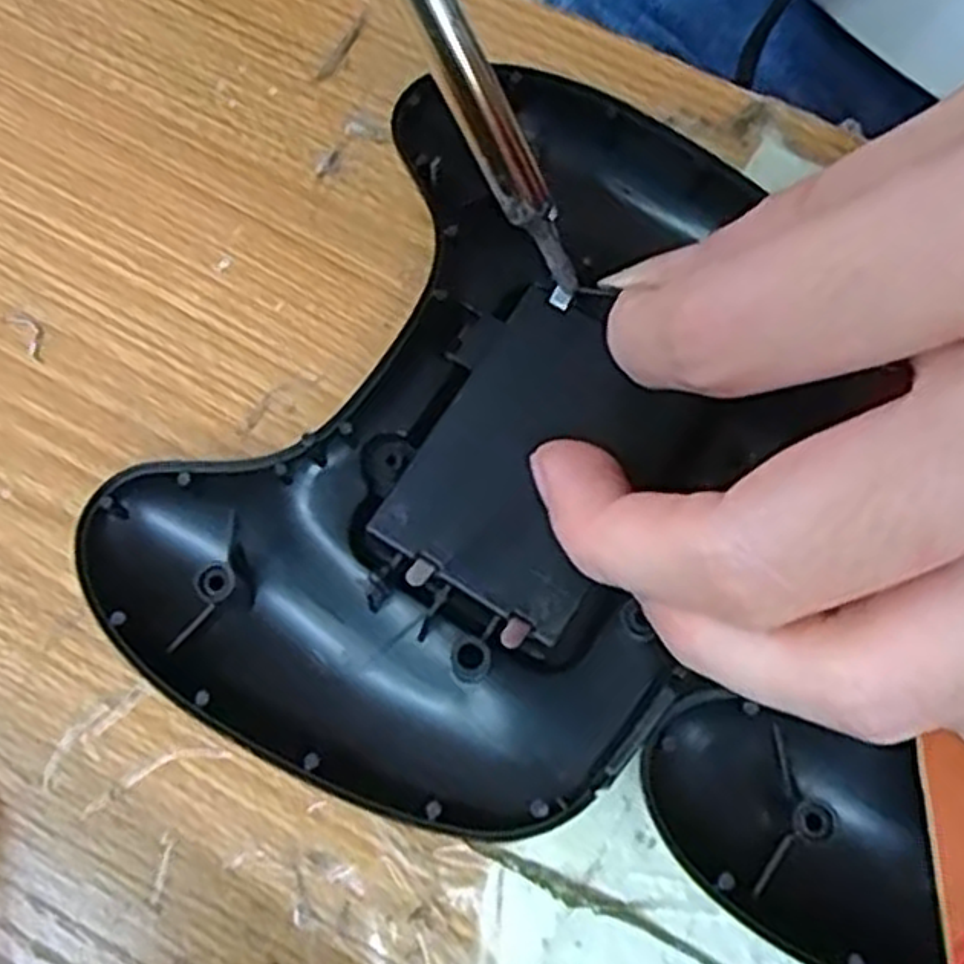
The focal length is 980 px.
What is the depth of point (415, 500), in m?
0.154
